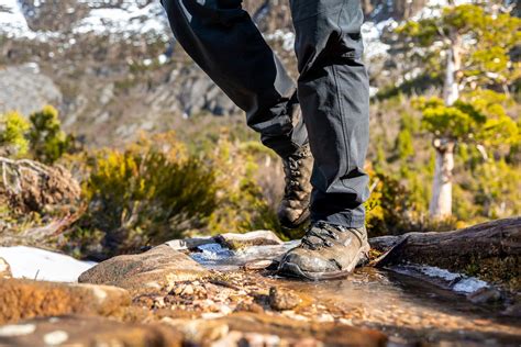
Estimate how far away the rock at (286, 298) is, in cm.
106.5
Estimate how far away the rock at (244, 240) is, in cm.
243.2
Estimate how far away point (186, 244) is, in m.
2.442
